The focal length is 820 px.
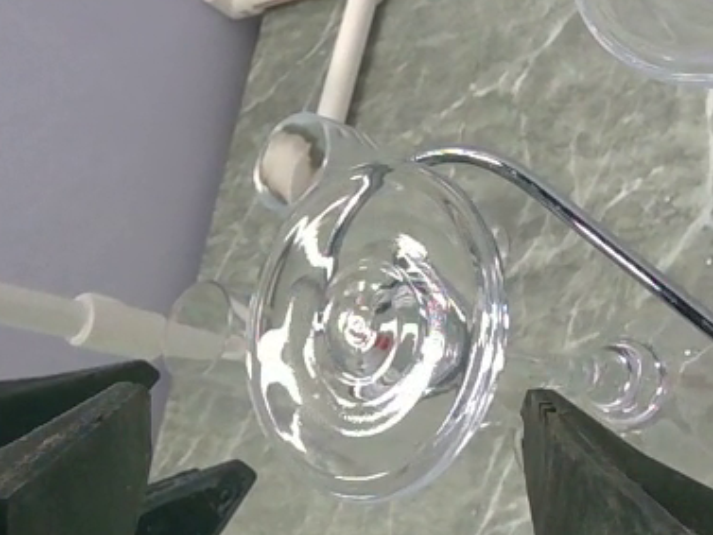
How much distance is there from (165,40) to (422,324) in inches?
28.27

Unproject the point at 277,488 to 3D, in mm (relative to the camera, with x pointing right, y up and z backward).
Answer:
(-62, -173, -637)

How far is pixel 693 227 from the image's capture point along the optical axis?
484mm

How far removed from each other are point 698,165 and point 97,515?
0.46m

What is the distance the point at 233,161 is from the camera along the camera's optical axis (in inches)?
31.81

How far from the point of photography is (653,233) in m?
0.50

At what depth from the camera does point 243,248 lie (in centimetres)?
75.5

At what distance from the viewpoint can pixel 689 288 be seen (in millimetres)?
474

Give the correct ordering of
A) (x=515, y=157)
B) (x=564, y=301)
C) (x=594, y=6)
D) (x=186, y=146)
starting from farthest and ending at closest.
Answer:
(x=186, y=146), (x=515, y=157), (x=564, y=301), (x=594, y=6)

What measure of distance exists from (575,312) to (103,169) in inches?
17.98

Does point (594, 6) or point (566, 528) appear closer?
point (566, 528)

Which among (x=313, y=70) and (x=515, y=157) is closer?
(x=515, y=157)

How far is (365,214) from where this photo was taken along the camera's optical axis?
0.568 feet

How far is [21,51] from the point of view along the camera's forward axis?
2.311 feet

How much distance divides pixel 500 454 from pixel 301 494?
0.17m

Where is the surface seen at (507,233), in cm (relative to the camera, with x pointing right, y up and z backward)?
(10.5, 2.3, -56.9)

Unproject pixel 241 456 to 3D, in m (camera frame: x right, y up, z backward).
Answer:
(-0.095, -0.156, -0.673)

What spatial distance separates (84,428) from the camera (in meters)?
0.12

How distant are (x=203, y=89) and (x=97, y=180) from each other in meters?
0.15

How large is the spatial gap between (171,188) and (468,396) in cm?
69.9

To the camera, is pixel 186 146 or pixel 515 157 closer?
pixel 515 157

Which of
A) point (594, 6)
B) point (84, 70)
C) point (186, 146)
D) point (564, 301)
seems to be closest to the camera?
point (594, 6)

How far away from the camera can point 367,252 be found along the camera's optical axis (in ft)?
0.56
